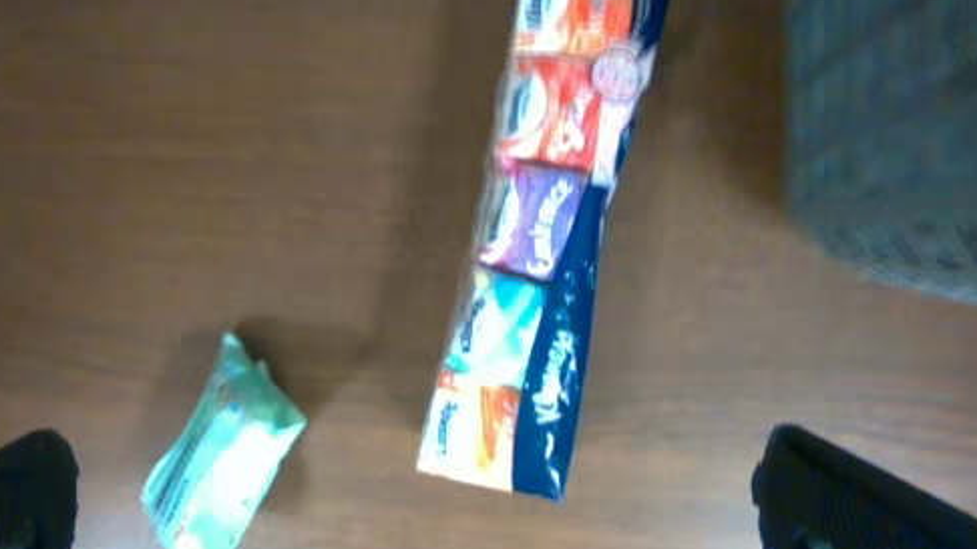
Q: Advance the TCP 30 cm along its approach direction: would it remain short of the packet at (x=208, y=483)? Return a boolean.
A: false
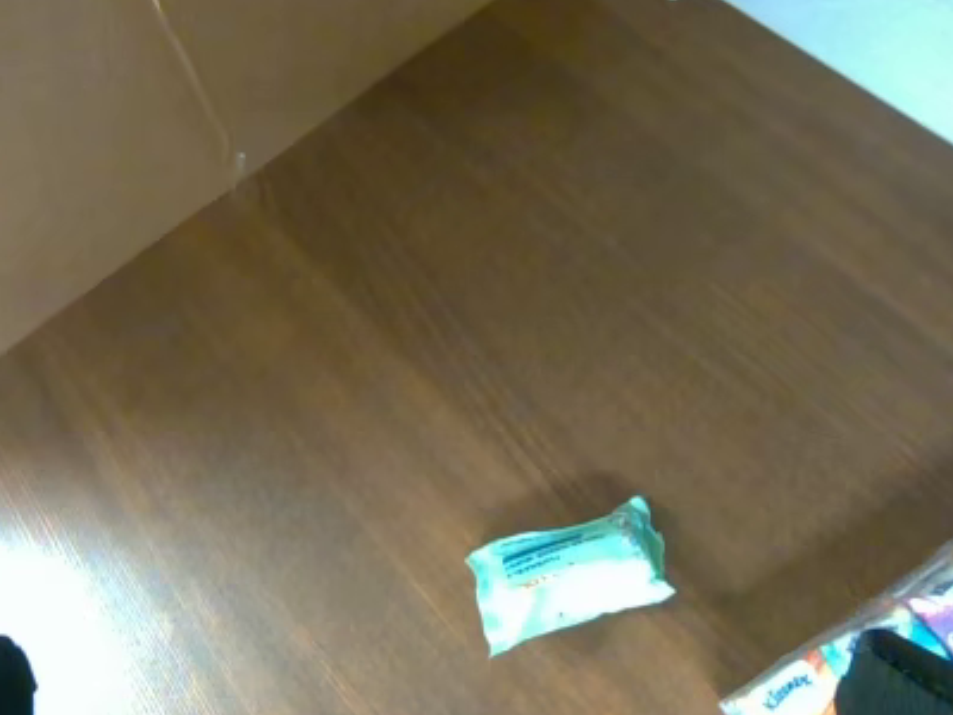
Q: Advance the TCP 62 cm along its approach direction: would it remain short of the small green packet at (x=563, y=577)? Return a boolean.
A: false
